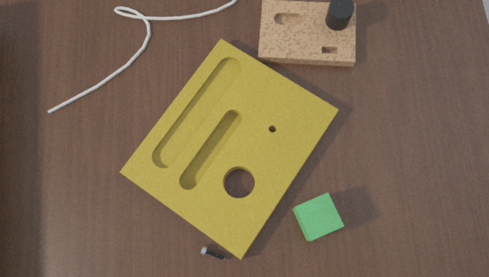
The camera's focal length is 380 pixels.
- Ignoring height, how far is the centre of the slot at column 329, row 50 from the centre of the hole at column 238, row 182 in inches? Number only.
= 5.8
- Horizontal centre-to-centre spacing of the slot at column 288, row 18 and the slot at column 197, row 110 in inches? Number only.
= 4.8
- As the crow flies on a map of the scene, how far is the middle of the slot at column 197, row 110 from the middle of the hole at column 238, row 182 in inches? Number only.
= 2.9
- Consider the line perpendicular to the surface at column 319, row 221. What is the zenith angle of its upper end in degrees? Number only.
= 0
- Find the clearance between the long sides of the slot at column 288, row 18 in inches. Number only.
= 0.5
